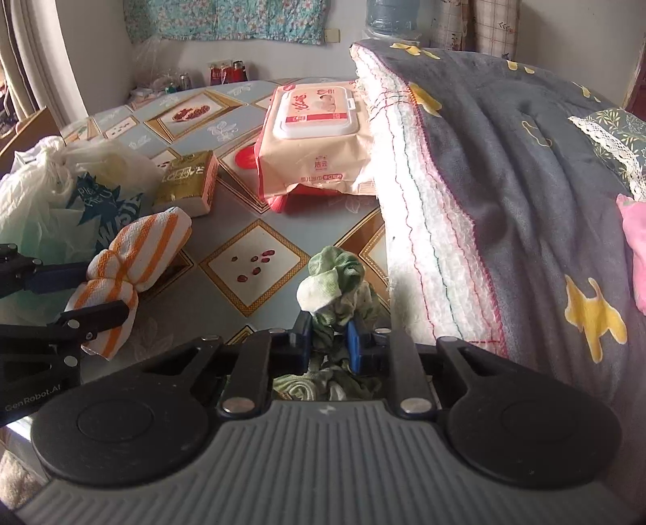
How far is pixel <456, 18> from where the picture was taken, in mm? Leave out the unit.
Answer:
1145
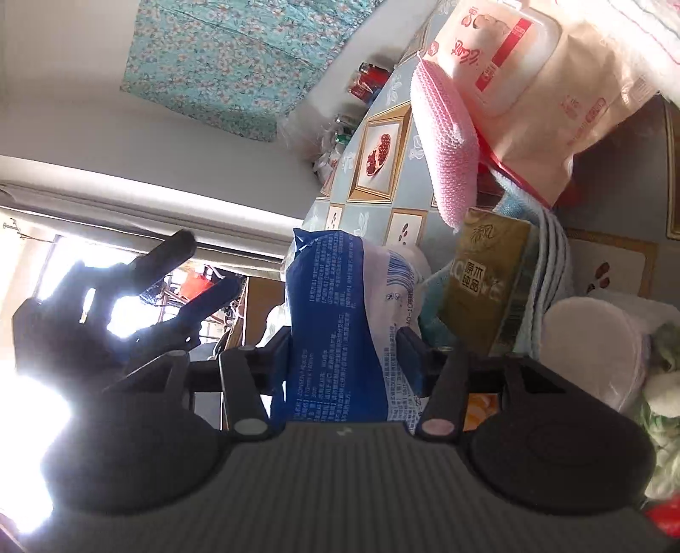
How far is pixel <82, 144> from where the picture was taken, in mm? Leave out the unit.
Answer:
1336
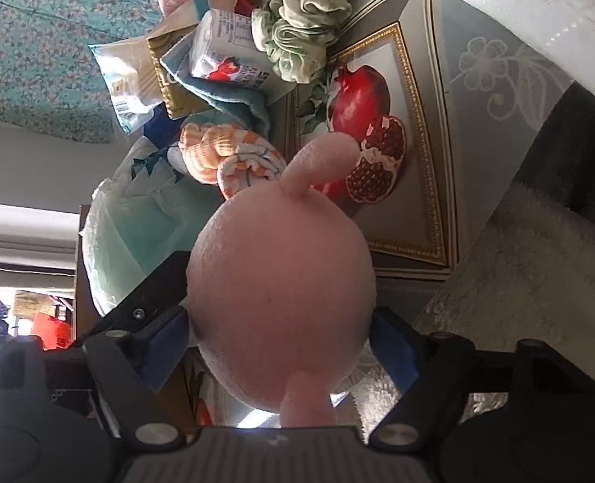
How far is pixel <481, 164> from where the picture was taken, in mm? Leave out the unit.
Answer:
128
